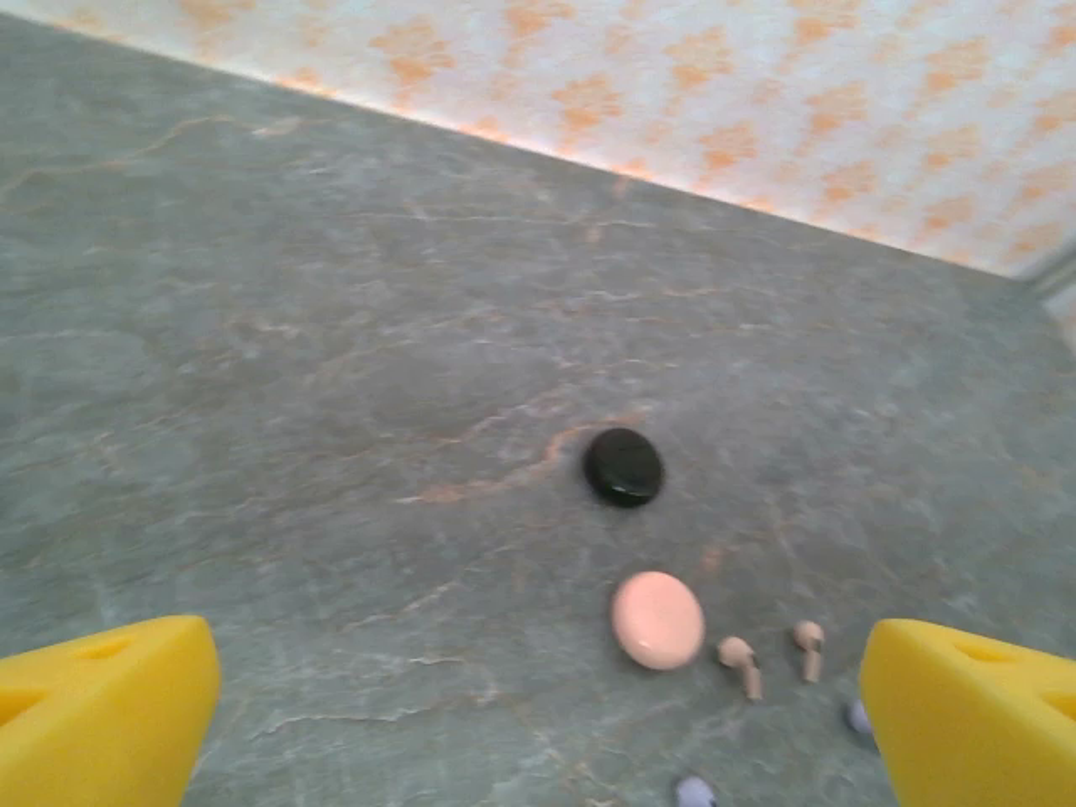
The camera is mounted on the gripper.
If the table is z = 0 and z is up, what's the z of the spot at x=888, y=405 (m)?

0.000 meters.

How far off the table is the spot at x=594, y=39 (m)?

0.086 meters.

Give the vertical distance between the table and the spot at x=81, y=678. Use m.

0.223 meters.

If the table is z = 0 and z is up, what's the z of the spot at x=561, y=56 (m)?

0.067 meters.

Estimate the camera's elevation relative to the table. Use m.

0.313 meters.

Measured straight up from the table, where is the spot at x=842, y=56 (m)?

0.136 meters.

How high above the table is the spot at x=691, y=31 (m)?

0.115 meters.

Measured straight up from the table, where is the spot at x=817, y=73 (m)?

0.118 meters.

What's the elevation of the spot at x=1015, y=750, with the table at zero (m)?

0.262 meters.

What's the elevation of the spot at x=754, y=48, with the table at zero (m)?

0.119 meters.

